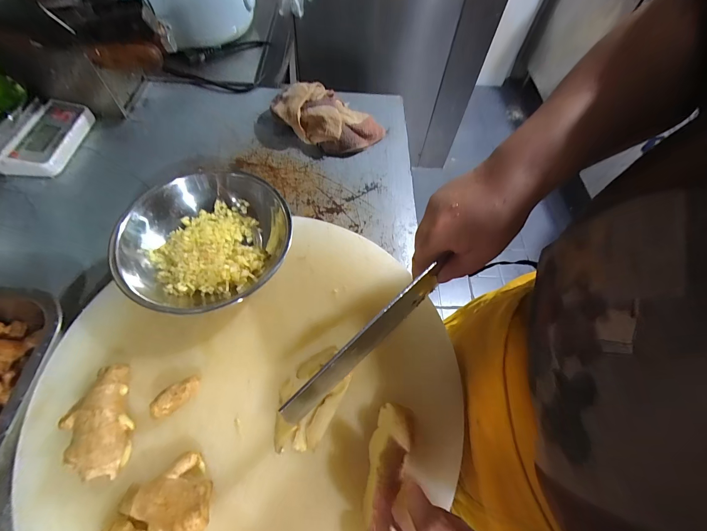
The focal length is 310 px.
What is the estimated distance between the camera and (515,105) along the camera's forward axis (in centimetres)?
190.2

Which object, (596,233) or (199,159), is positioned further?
(199,159)

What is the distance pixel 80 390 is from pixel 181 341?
3.80 inches

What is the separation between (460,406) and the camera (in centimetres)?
31.5

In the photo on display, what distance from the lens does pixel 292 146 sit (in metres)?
0.561

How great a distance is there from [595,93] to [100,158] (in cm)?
67.6

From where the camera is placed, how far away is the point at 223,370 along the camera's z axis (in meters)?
0.316

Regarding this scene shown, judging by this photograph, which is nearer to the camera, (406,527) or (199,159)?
(406,527)

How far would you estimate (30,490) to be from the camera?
0.264m

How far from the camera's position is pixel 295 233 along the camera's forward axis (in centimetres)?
40.2

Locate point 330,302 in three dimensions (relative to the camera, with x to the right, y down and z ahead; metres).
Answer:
(-0.027, 0.044, 0.363)

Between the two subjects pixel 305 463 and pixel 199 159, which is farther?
pixel 199 159

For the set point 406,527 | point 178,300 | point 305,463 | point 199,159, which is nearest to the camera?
point 406,527

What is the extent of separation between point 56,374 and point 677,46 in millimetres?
583

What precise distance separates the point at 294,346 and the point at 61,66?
1.928 feet

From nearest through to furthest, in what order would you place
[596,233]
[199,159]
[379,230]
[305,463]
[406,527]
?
[596,233] < [406,527] < [305,463] < [379,230] < [199,159]

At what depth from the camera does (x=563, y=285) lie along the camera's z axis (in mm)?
203

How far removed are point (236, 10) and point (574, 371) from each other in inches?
34.31

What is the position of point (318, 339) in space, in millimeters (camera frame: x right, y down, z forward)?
(-39, 83, 341)

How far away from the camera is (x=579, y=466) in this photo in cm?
15.3

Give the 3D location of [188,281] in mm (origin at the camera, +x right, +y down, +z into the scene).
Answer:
(-187, 18, 345)

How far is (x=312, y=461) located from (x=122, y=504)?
155 mm

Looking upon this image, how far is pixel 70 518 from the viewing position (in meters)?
0.256
